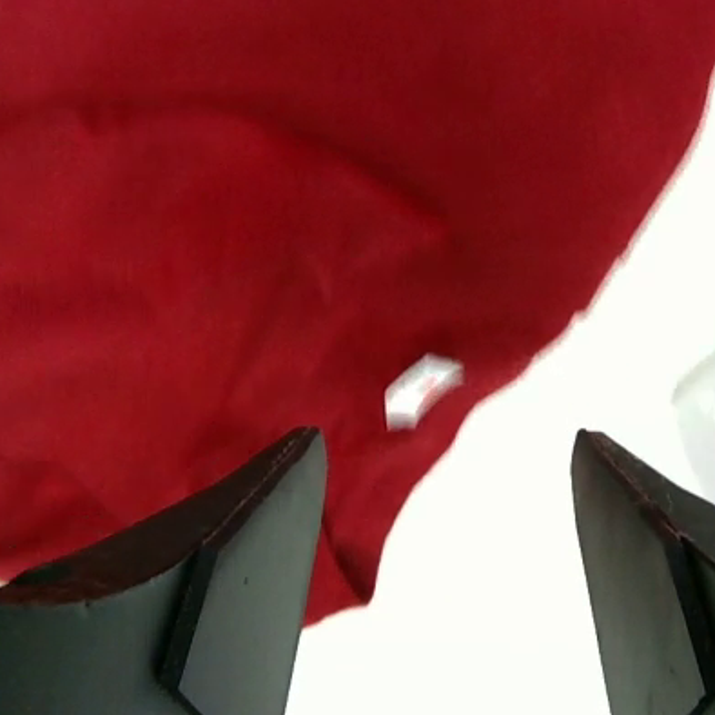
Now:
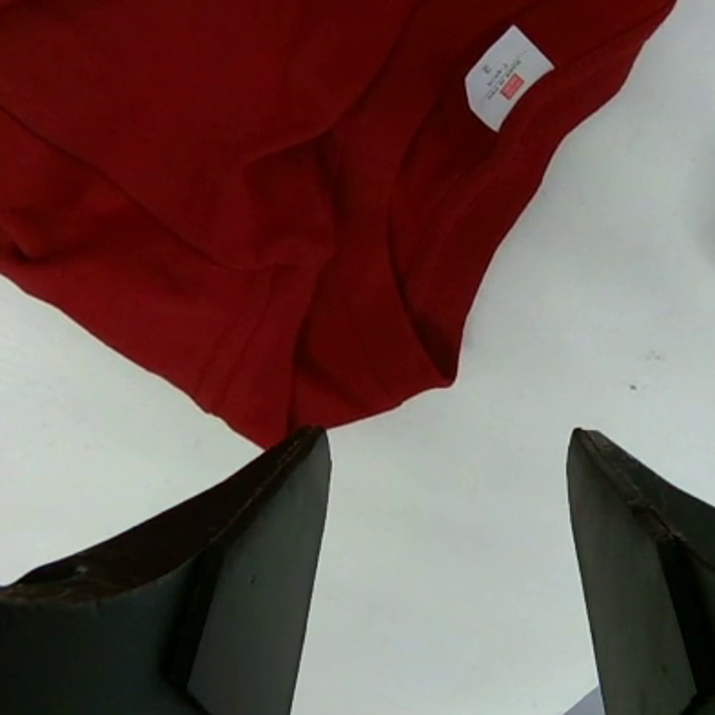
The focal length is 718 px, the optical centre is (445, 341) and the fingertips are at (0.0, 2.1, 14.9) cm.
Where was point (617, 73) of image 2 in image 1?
[519, 371]
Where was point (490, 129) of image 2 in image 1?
[407, 420]
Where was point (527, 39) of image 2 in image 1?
[438, 358]
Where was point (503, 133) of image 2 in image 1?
[419, 426]
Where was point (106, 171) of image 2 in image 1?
[64, 464]
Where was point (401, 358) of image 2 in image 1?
[323, 584]
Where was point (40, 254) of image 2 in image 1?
out of view
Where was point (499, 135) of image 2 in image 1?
[415, 428]
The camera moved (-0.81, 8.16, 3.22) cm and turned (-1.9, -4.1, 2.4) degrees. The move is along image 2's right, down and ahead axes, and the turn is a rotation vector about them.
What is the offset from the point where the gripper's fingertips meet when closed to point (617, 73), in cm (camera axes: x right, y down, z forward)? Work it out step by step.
In image 1: (519, 371)
Lens distortion: small
Without the rotation = (519, 371) rotated by (1.9, 4.1, -2.4) degrees = (572, 343)
Parallax in y = 343 - 73 = 270 px
Pixels from centre = 343 - 341 = 2 px
Depth = (focal length * move down - pixels from centre * move ahead) / parallax = (718 * 8.16 - 2 * 3.22) / 270 = (5858.88 - 6.44) / 270 = 5852.44 / 270 = 21.7 cm
Right of the camera = (x - centre x) * depth / focal length = (617 - 445) * 21.7 / 718 = 5.2 cm
Down from the camera = (y - centre y) * depth / focal length = (73 - 341) * 21.7 / 718 = -8.1 cm
From the fingertips = (right, down, depth) - fingertips = (5.2, -8.1, 21.7) - (0.0, 2.1, 14.9) = (5.2, -10.2, 6.8) cm
If I closed now, would that point be between the fingertips? no
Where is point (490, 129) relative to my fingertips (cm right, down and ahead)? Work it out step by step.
In image 1: (407, 420)
Lens distortion: small
Without the rotation = (407, 420) rotated by (1.9, 4.1, -2.4) degrees = (461, 396)
Parallax in y = 396 - 129 = 267 px
Pixels from centre = 396 - 341 = 55 px
Depth = (focal length * move down - pixels from centre * move ahead) / parallax = (718 * 8.16 - 55 * 3.22) / 267 = (5858.88 - 177.1) / 267 = 5681.78 / 267 = 21.3 cm
Right of the camera = (x - centre x) * depth / focal length = (490 - 445) * 21.3 / 718 = 1.3 cm
Down from the camera = (y - centre y) * depth / focal length = (129 - 341) * 21.3 / 718 = -6.3 cm
From the fingertips = (right, down, depth) - fingertips = (1.3, -6.3, 21.3) - (0.0, 2.1, 14.9) = (1.3, -8.4, 6.4) cm
If I closed now, would that point be between the fingertips? no
